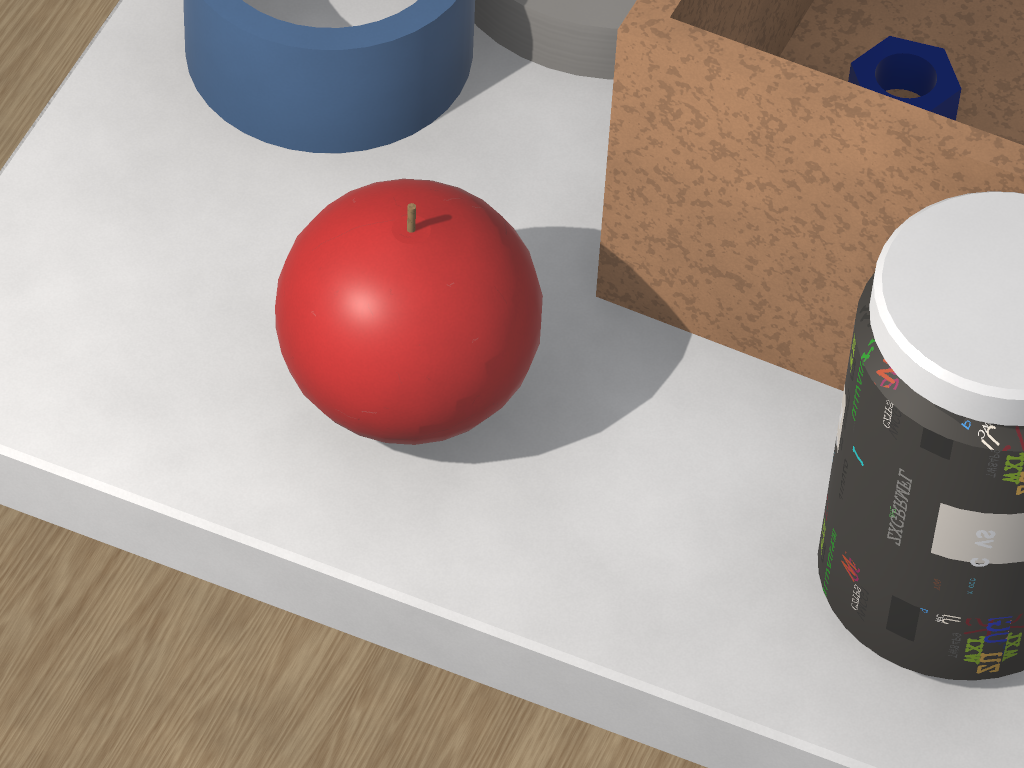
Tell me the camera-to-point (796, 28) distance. 4.4ft
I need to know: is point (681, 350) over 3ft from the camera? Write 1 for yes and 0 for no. 1
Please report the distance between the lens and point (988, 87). 4.3ft
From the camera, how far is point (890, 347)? 3.6ft
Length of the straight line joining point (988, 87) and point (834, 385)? 0.5ft
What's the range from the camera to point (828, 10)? 4.4ft
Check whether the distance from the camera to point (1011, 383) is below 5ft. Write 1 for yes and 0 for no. 1
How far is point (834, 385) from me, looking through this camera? 4.1ft
